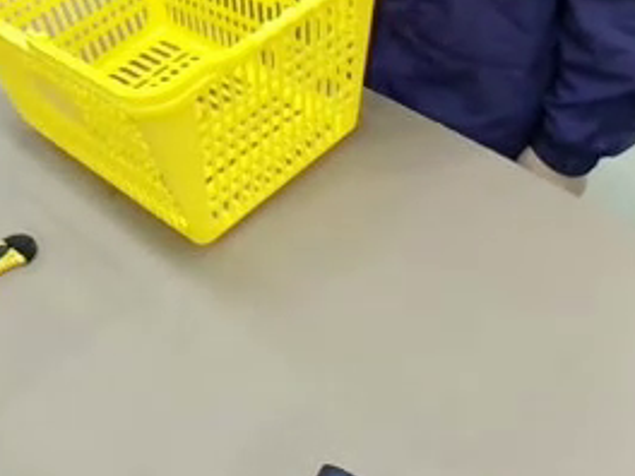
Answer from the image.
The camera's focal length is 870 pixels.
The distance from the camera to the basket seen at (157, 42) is 894mm.
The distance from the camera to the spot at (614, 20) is 695mm.
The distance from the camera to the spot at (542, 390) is 584mm.
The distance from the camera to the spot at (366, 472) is 556mm.
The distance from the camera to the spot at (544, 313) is 626mm.
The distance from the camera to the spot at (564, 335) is 611mm.
